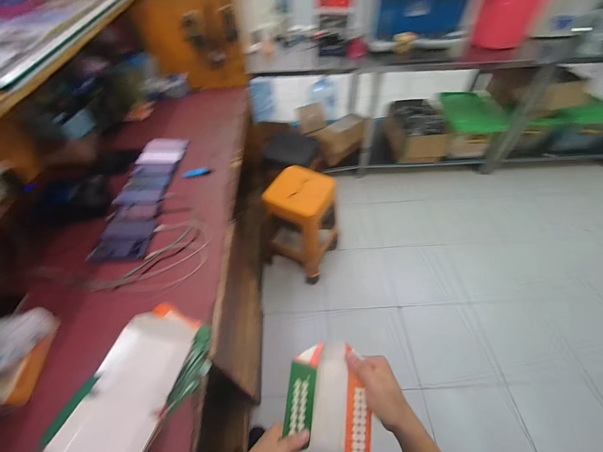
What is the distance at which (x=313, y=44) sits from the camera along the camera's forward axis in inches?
70.12

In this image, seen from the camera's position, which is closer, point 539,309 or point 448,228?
point 539,309

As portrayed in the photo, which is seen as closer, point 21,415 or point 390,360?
point 21,415

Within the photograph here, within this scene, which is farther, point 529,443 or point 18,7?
point 529,443

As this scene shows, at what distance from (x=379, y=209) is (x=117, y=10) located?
72.53 inches

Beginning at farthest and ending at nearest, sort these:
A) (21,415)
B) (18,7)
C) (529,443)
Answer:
(529,443), (18,7), (21,415)

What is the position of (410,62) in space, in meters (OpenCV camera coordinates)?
(0.701, -1.055, 1.771)

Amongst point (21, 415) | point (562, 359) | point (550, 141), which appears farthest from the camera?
point (550, 141)

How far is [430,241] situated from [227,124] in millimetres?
1565

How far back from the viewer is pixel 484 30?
186.6 centimetres

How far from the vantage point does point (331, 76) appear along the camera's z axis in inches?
98.78

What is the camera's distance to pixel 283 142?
6.032ft

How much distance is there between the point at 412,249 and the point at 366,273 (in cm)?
31.4

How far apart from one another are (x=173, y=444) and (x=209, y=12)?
1622 mm

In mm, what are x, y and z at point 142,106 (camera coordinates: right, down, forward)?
(-809, -611, 1401)

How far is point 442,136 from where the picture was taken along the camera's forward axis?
2113 mm

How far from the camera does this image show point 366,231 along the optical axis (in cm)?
217.9

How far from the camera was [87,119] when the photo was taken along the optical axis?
112.6cm

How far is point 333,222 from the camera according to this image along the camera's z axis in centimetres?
159.8

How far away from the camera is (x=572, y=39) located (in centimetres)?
185.4

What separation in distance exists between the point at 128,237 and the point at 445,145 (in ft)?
7.133

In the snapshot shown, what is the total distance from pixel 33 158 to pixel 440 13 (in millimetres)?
2165

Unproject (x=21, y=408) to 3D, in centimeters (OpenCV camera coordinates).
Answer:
(-62.4, 40.5, 61.2)
